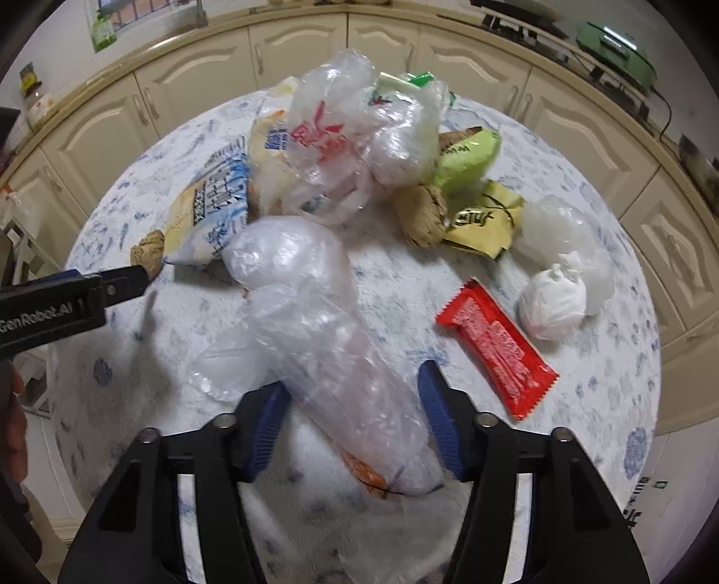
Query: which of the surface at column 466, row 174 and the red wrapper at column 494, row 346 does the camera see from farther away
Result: The surface at column 466, row 174, I'd say.
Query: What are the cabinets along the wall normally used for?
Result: Storing kitchen items
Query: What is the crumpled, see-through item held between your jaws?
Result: It is a clear plastic bag.
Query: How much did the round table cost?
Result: I can't tell what the table cost from the photo.
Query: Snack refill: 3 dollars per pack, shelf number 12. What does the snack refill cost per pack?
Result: The snack refill costs 3 dollars per pack.
